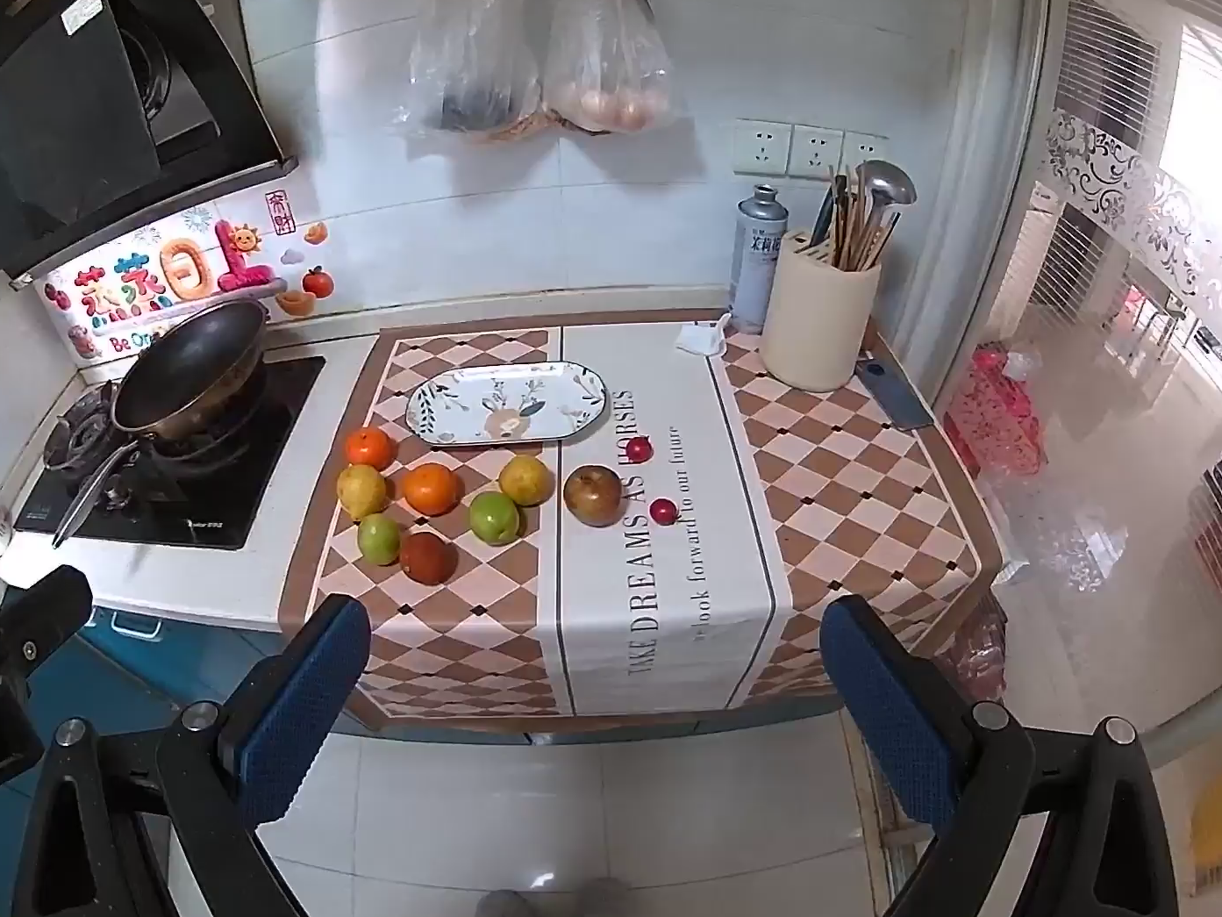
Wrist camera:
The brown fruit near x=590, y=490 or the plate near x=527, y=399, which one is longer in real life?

the plate

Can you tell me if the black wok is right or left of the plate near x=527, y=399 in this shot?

left

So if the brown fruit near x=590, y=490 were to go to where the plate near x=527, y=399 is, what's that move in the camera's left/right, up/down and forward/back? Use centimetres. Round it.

left by 9 cm, up by 11 cm, forward by 17 cm

